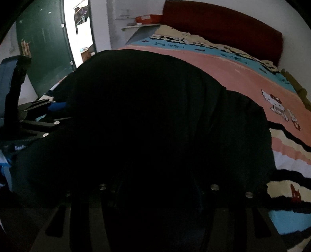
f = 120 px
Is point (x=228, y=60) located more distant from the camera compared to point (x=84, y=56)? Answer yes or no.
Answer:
No
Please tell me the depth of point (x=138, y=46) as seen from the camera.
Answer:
78.7 centimeters
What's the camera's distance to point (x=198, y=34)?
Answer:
101.0 centimeters
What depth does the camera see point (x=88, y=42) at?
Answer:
196.3 centimeters
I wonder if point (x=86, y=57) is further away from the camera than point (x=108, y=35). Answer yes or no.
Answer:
Yes
